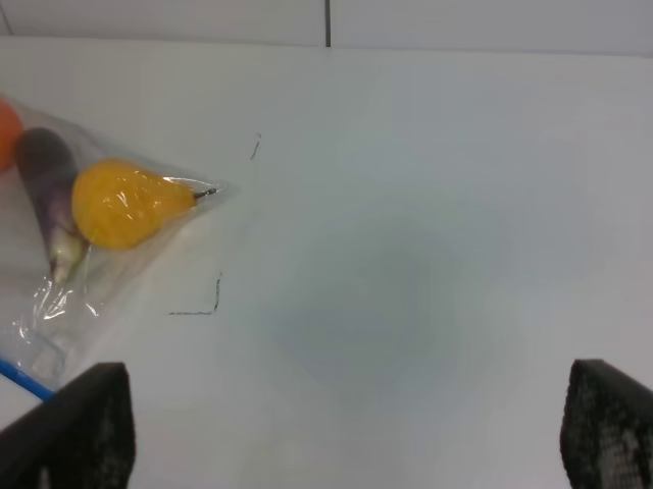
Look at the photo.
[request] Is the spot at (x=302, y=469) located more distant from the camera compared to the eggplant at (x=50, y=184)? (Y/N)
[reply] N
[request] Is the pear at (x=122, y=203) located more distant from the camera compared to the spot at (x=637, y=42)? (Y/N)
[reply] N
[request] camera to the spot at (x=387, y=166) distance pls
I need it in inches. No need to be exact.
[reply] About 22 inches from the camera.
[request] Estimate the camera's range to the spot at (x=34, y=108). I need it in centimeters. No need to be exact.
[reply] 62 centimeters or so.
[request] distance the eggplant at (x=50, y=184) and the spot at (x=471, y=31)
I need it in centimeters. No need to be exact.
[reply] About 45 centimeters, straight-line.
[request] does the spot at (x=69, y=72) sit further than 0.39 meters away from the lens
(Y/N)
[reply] Y
